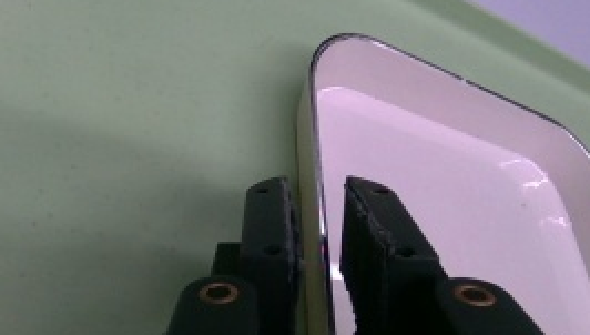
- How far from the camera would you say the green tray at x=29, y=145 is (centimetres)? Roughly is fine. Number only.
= 11
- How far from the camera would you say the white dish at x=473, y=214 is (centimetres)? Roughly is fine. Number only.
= 18
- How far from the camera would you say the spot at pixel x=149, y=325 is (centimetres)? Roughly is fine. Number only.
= 10
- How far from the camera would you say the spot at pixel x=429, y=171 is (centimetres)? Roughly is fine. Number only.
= 18
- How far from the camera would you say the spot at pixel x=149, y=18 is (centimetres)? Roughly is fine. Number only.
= 14
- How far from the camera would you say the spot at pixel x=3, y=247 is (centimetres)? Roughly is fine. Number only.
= 9
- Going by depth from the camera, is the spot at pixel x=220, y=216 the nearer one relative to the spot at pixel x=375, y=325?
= Nope
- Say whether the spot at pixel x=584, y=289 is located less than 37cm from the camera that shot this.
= Yep
